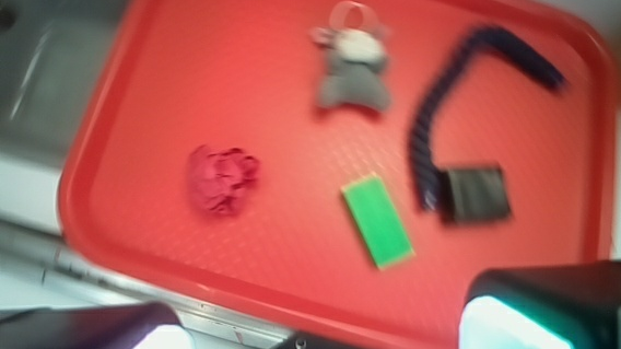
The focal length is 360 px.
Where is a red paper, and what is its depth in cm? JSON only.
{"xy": [221, 177], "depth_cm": 25.8}
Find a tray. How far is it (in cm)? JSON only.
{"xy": [197, 32], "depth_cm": 28.9}
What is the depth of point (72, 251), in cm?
26.6
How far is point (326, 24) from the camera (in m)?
0.295
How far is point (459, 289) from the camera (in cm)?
26.9
